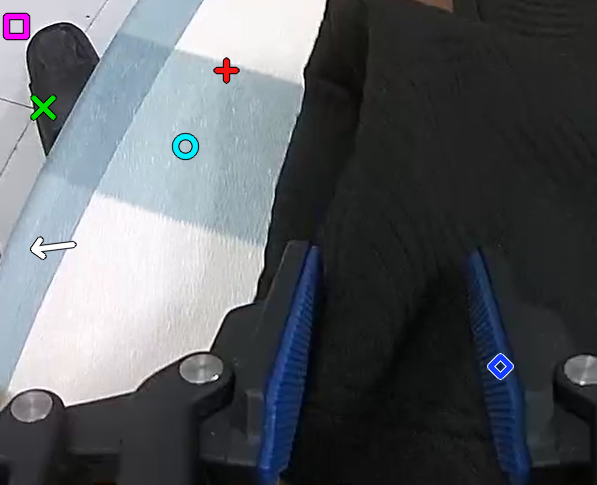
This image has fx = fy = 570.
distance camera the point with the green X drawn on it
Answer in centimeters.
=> 75.8
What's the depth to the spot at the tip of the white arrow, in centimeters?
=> 15.6
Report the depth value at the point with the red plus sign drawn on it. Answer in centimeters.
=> 19.7
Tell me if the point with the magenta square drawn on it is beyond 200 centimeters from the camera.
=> no
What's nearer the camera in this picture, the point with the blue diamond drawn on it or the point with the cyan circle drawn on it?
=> point with the blue diamond drawn on it
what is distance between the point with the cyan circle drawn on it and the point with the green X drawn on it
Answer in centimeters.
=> 68.6
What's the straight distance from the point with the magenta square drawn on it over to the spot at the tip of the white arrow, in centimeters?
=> 91.3
